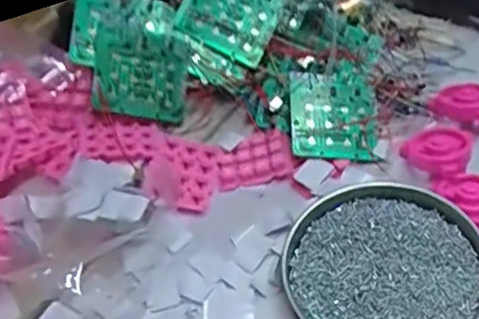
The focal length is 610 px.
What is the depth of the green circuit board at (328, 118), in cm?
48.7
